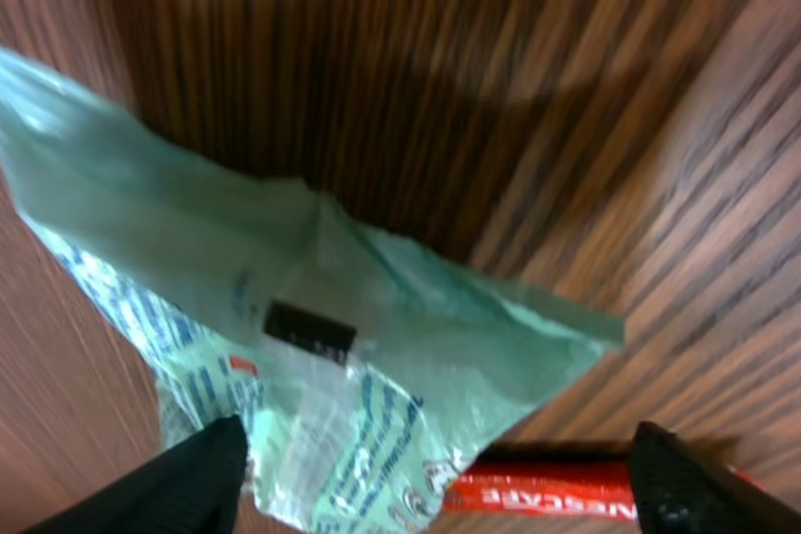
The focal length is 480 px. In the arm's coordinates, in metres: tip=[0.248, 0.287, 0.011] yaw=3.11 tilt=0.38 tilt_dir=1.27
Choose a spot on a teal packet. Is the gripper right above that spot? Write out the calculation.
Teal packet: at (304, 327)
Spot straight below the gripper: (436, 442)
Error right in the picture: about -0.022 m
Error up in the picture: about 0.028 m
Picture right, in the arm's axes = (cos(yaw), sin(yaw)) = (cos(3.11), sin(3.11)) = (-1.000, 0.032)
Picture up, in the arm's axes = (-sin(yaw), cos(yaw)) = (-0.032, -1.000)
Move = error right * picture right + error up * picture up = -0.022 * (-1.000, 0.032) + 0.028 * (-0.032, -1.000) = (0.021, -0.029) m
Goal = tip + move = (0.248, 0.287) + (0.021, -0.029) = (0.269, 0.258) m
Distance to move = sqrt(0.021^2 + (-0.029)^2) = 0.036 m
Lined up (within 0.02 m)? 0.036 >= 0.02, so no
